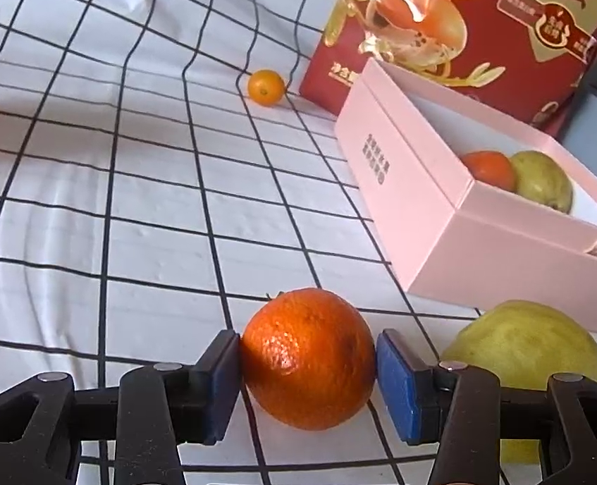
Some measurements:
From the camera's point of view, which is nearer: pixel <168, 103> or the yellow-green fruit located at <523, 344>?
The yellow-green fruit located at <523, 344>.

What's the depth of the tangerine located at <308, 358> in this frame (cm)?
About 13 centimetres.

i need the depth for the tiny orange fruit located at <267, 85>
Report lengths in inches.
About 16 inches.

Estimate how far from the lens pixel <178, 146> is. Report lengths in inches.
About 12 inches.

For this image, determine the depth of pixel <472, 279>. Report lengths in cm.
About 26 centimetres.

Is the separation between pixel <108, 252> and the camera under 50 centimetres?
Yep.

